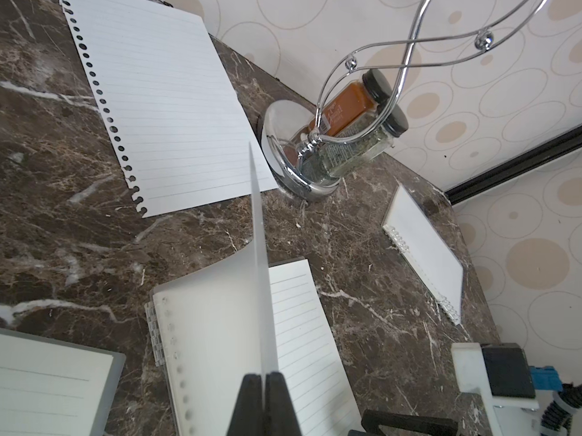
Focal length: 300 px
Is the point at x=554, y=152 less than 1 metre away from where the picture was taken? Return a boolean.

true

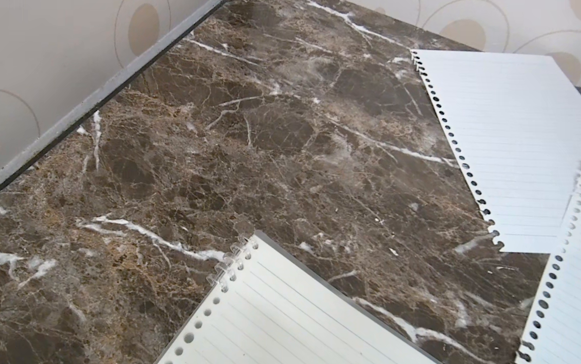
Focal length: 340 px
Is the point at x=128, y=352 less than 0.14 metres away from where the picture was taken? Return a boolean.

false

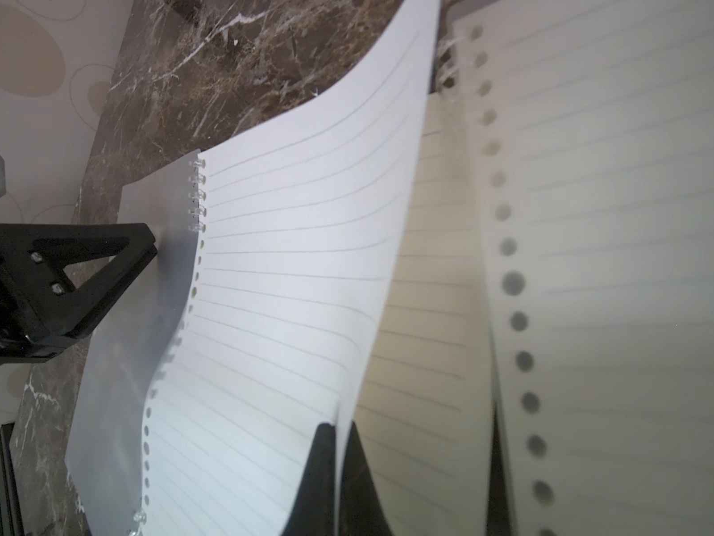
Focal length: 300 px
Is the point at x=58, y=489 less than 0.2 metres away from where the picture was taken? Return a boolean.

false

